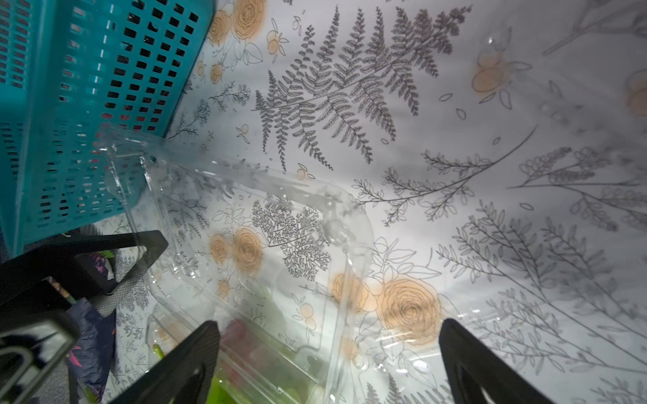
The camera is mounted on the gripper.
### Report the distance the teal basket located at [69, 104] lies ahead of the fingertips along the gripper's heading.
That'd be 131 mm.

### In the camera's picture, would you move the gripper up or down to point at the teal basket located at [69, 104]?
Camera frame says up.

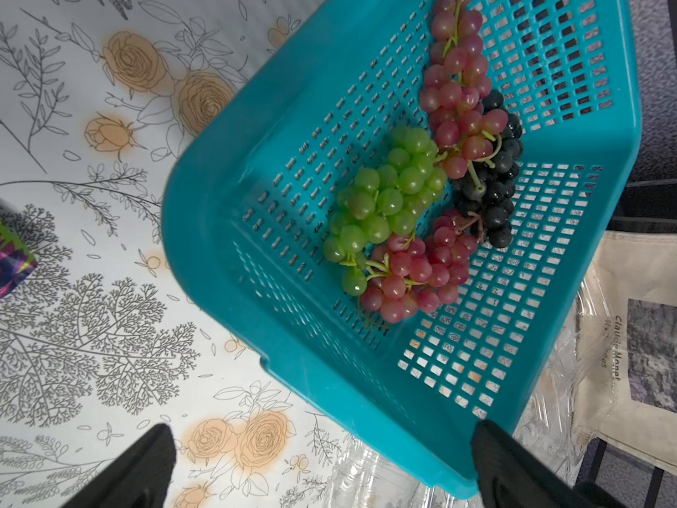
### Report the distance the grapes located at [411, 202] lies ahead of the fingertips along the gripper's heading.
That'd be 165 mm.

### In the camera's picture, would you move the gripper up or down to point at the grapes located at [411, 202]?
Camera frame says up.

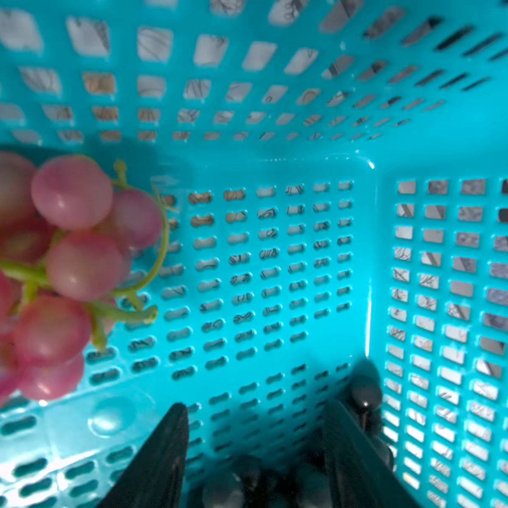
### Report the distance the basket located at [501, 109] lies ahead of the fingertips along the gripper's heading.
That'd be 45 mm.

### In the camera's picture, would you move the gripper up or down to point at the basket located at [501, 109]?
Camera frame says up.

